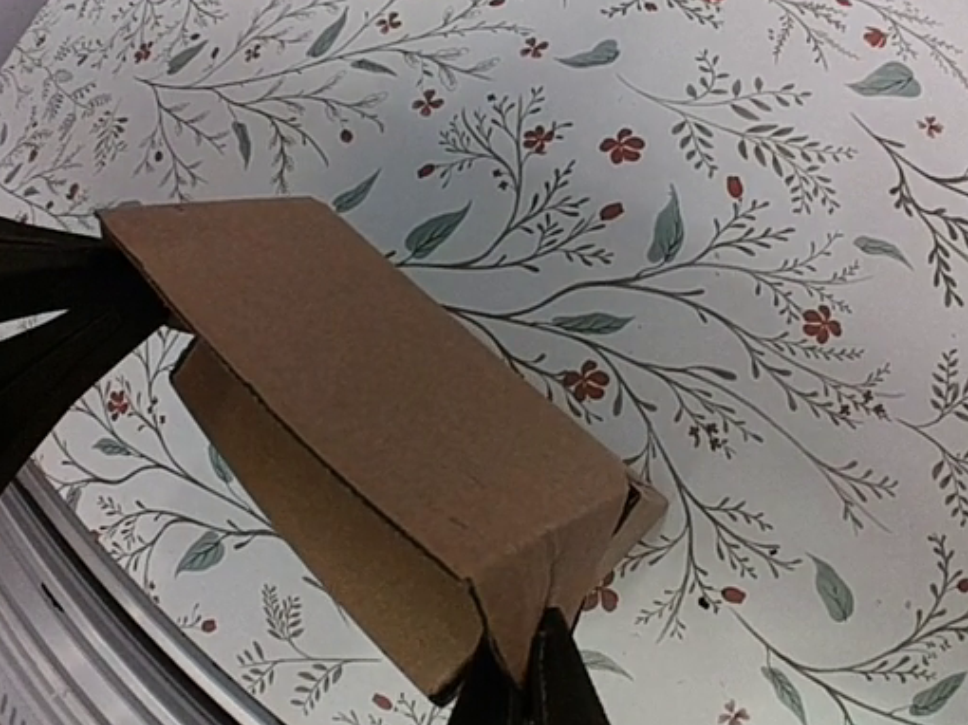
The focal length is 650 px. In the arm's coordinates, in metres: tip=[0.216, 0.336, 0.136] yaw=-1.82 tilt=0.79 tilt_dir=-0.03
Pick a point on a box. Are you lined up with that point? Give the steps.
Box: at (365, 401)
Where the gripper would land, going straight down: (524, 635)
Offset right in the picture ≈ -0.023 m
Offset up in the picture ≈ 0.038 m
Picture right, in the arm's axes = (cos(yaw), sin(yaw)) = (cos(-1.82), sin(-1.82)) = (-0.247, -0.969)
Picture up, in the arm's axes = (-sin(yaw), cos(yaw)) = (0.969, -0.247)
Move = offset right * picture right + offset up * picture up = -0.023 * (-0.247, -0.969) + 0.038 * (0.969, -0.247) = (0.043, 0.013) m
New position = tip + move = (0.216, 0.336) + (0.043, 0.013) = (0.259, 0.349) m
Distance to move = sqrt(0.043^2 + 0.013^2) = 0.045 m
Lined up (within 0.02 m)? 0.045 >= 0.02, so no
